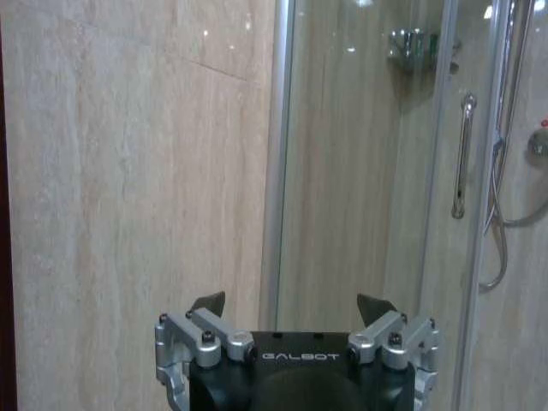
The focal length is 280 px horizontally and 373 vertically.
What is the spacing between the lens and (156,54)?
0.508 m

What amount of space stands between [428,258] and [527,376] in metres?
0.877

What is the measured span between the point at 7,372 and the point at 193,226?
1.048 ft

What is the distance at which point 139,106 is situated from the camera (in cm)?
49.7

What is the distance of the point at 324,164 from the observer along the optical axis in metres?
0.640

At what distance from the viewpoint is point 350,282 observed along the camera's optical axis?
1.960 ft

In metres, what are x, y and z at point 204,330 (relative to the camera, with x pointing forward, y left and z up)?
(0.138, 0.037, -0.045)

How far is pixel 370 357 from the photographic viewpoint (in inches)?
4.92

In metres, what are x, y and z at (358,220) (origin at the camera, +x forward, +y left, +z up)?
(0.586, -0.170, -0.017)

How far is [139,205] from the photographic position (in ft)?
1.685

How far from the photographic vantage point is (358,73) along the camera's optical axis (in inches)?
23.11

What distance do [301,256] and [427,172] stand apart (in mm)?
312

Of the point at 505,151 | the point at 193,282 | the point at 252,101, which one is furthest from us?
the point at 505,151

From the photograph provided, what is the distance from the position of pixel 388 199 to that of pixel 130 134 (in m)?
0.489

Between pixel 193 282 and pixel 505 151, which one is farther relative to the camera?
pixel 505 151

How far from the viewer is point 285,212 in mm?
713

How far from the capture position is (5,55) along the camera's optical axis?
37.7cm

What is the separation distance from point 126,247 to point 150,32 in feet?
0.966

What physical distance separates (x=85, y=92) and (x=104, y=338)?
0.318 meters

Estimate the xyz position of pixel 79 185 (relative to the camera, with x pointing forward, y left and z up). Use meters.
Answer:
(0.446, 0.321, 0.029)

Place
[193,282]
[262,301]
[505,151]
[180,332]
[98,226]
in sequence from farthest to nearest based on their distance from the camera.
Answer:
[505,151], [262,301], [193,282], [98,226], [180,332]

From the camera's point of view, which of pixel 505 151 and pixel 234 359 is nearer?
pixel 234 359
